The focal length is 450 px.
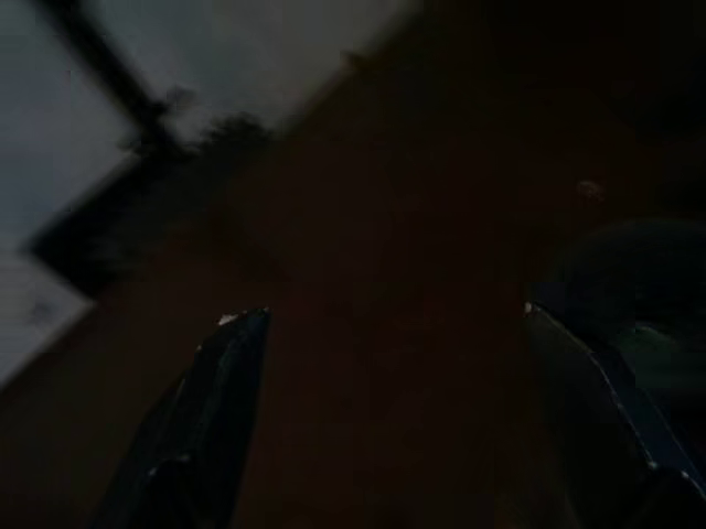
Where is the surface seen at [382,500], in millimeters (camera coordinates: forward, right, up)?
(254, 14, -135)

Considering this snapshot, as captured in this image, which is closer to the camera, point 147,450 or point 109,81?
point 147,450

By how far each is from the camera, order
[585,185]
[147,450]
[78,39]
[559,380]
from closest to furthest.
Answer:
[147,450], [559,380], [585,185], [78,39]

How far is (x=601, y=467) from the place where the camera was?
0.076m

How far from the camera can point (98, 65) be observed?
1.057 metres

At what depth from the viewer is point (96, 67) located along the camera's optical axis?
1.060 m

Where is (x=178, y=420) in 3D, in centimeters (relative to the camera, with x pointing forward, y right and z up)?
(7.1, -2.8, -2.5)

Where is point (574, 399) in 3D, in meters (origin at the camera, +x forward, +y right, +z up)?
(0.087, 0.042, -0.026)

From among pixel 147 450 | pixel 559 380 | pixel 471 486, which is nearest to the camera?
pixel 147 450

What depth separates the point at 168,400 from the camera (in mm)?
76

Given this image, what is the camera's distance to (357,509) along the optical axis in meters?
0.256

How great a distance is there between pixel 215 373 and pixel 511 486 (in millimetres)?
209

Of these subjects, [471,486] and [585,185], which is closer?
[471,486]

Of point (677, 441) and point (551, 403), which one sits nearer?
point (677, 441)

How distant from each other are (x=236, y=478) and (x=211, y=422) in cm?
1.6

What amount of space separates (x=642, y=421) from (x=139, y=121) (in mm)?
1289

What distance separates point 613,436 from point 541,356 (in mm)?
29

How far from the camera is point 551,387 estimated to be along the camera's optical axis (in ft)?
0.317

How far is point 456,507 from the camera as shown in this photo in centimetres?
23.7

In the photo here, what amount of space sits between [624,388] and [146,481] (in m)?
0.076

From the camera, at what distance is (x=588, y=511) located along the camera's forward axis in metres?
0.078

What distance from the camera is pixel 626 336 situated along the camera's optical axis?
26.2cm
